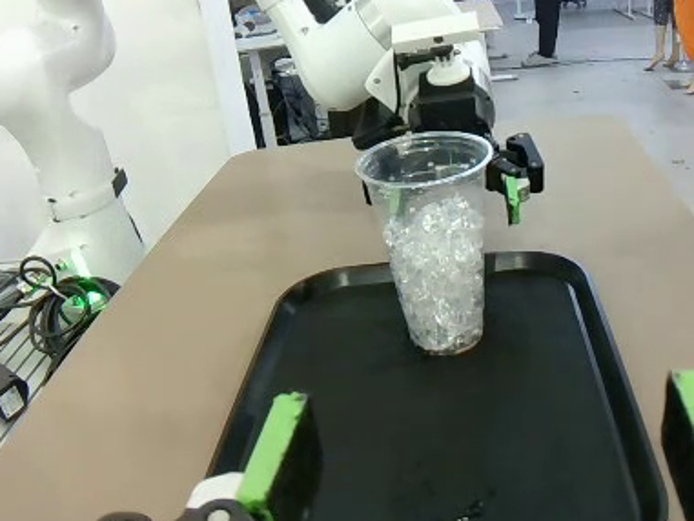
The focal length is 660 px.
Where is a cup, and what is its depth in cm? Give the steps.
Location: (436, 234)
Edges: (425, 132), (425, 350)
Size in pixels = 350 - 132 = 218 px
True size: about 15.2 cm
Distance = focal length * true size / size in pixels = 660 * 15.2 / 218 = 46.0 cm
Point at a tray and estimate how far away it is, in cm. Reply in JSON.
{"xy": [585, 463], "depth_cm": 33.9}
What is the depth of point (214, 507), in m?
0.099
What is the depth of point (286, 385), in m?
0.449
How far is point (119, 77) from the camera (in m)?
1.838
